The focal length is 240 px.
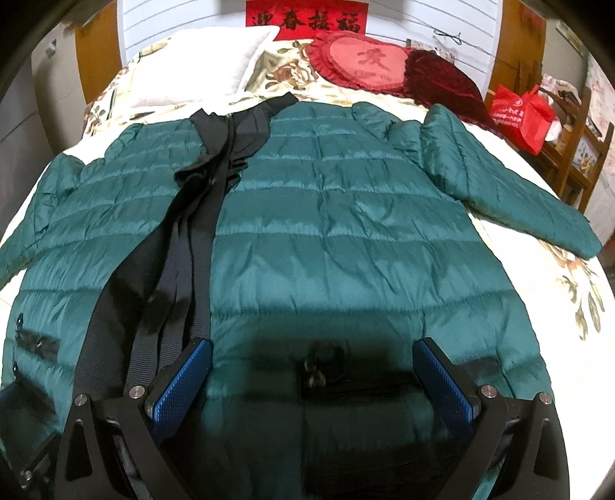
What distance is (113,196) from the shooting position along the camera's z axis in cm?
16.5

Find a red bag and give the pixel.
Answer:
(523,112)

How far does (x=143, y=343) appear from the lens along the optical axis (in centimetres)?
9.5

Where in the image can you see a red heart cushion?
(365,62)

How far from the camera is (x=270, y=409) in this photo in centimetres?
8.5

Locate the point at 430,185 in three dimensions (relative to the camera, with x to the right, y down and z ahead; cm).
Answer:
(11.1, -8.1, 18.7)

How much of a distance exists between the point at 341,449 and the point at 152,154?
322 mm

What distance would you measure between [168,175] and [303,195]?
13.7cm

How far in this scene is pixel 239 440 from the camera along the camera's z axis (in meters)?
0.075

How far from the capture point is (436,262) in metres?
0.133

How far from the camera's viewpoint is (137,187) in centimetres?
17.3

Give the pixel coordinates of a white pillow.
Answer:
[200, 65]

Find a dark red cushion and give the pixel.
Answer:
(442, 81)

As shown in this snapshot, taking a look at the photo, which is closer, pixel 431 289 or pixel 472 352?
pixel 472 352

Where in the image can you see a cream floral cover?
(569,277)

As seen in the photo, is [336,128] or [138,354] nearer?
[138,354]

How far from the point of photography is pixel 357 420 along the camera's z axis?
0.083 m

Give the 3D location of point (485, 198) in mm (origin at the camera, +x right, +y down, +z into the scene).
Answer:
(172, -74, 177)

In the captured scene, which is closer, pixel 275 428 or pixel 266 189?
pixel 275 428

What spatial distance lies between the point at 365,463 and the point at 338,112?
0.352m

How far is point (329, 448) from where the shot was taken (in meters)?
0.075

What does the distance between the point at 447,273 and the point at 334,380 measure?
9.3 centimetres
